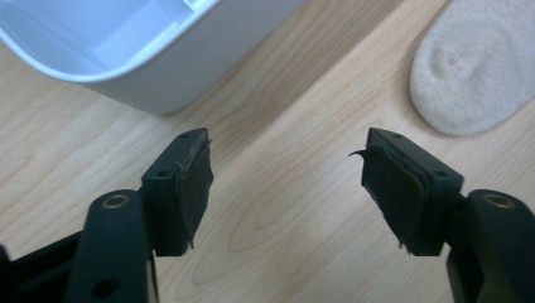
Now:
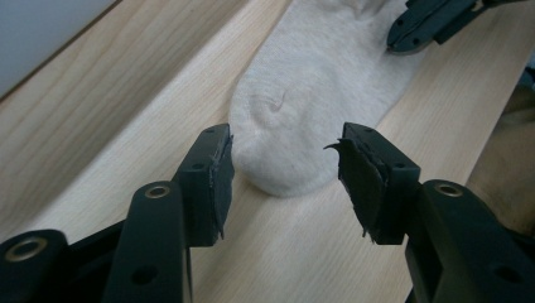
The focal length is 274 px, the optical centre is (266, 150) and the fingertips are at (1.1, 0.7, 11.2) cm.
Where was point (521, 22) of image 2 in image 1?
out of view
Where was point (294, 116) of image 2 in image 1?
[467, 70]
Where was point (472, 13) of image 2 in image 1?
out of view
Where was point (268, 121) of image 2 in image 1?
[445, 72]
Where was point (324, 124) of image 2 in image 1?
[497, 77]
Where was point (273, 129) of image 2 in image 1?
[446, 79]
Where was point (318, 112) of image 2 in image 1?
[492, 67]
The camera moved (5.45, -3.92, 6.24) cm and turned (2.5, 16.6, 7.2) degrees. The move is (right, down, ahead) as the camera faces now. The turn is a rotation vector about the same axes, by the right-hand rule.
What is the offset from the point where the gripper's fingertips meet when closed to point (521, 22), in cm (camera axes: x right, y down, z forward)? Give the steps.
Same point in image 1: out of view, so can't triangulate
Depth: about 21.2 cm
Right of the camera: about 19.9 cm
Down from the camera: about -10.0 cm
Offset = (right, down, depth) - fingertips = (19.9, -10.0, 21.2) - (1.1, 0.7, 11.2) = (18.8, -10.7, 10.0) cm
Would the fingertips close on that exact spot? no
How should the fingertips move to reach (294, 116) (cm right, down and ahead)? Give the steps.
Same point in image 1: (467, 70)
Lens distortion: small
With the camera's turn undone = (467, 70) rotated by (-2.5, -16.6, -7.2) degrees = (354, 77)
Shift in x = 354 - 294 = 60 px
Pixels from centre = 354 - 266 = 88 px
Depth = (focal length * move right - pixels from centre * move ahead) / shift = (274 * 5.45 - 88 * 6.24) / 60 = (1493.3 - 549.12) / 60 = 944.18 / 60 = 15.7 cm
Right of the camera = (x - centre x) * depth / focal length = (294 - 266) * 15.7 / 274 = 1.6 cm
Down from the camera = (y - centre y) * depth / focal length = (116 - 150) * 15.7 / 274 = -1.9 cm
Offset = (right, down, depth) - fingertips = (1.6, -1.9, 15.7) - (1.1, 0.7, 11.2) = (0.5, -2.6, 4.5) cm
Would the fingertips close on that exact spot? no
